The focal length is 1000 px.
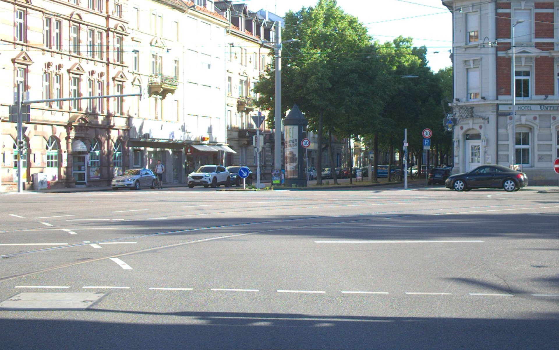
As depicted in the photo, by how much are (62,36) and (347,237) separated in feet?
168

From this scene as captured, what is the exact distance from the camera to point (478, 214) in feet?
80.2

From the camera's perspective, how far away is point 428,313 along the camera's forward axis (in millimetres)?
9685

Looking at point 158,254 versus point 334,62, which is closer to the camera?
point 158,254

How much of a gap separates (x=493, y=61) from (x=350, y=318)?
50.8 metres

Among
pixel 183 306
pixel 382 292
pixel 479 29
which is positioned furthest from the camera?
pixel 479 29

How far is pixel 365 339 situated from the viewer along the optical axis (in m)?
8.30

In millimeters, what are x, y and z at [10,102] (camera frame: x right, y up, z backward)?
(-15861, 4078, -59167)

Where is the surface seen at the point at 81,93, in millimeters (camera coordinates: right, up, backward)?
(-13449, 5299, -68533)

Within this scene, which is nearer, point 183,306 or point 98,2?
point 183,306

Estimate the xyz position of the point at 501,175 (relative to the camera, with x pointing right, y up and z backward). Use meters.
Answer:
(10.91, -0.20, -48.65)

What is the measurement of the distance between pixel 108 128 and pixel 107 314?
63826 mm

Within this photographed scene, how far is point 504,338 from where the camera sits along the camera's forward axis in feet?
28.0

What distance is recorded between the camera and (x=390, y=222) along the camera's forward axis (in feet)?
71.4

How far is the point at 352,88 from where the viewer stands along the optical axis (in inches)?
2696

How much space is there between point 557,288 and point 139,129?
219ft

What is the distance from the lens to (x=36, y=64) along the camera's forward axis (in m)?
62.3

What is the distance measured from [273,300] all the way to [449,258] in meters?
5.05

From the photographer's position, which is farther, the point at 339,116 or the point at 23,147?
the point at 339,116

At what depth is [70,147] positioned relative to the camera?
67.1 metres

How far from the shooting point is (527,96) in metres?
63.4

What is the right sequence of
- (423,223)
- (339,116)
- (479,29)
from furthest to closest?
(339,116) > (479,29) > (423,223)

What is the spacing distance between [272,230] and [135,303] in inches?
382
